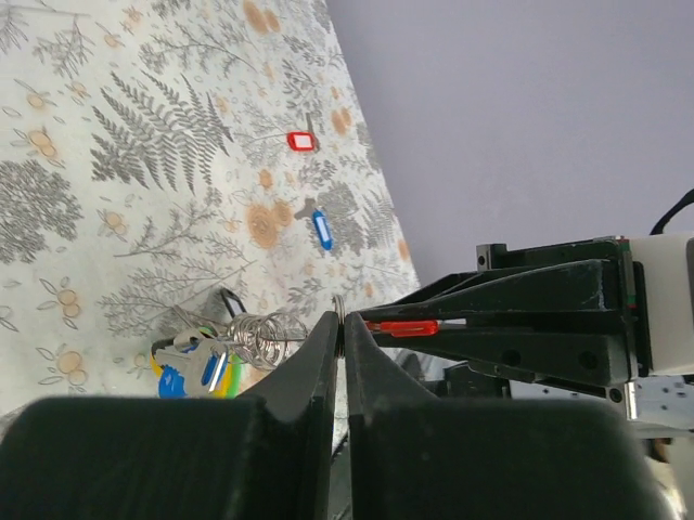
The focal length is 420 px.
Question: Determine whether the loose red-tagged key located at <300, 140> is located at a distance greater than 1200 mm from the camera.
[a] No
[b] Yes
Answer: [a]

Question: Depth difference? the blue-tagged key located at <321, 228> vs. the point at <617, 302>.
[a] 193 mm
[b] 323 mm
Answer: [b]

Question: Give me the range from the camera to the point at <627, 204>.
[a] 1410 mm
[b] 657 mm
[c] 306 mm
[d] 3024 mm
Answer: [b]

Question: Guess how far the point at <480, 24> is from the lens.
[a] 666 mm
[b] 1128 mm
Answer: [a]

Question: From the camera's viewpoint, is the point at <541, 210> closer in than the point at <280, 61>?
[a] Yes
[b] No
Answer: [b]

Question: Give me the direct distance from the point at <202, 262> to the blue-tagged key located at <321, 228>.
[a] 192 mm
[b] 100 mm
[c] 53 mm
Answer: [a]

